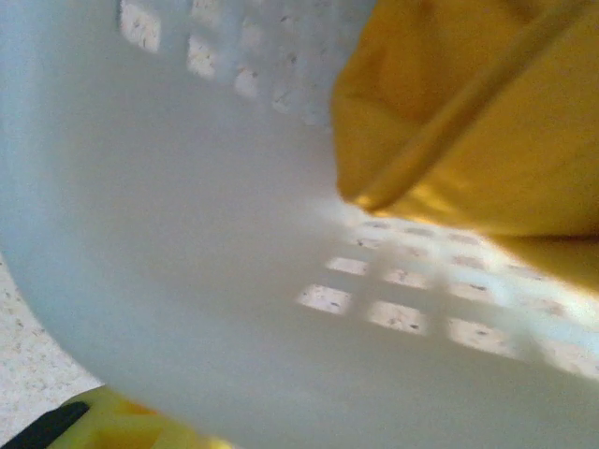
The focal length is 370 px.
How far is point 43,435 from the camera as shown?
5.5cm

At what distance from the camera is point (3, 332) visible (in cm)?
22.3

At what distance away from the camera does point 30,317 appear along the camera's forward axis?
214mm

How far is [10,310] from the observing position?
220 millimetres

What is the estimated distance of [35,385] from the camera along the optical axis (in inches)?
8.44

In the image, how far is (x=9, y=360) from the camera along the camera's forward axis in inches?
8.73

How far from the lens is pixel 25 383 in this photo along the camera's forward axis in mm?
217

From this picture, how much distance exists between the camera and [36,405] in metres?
0.215
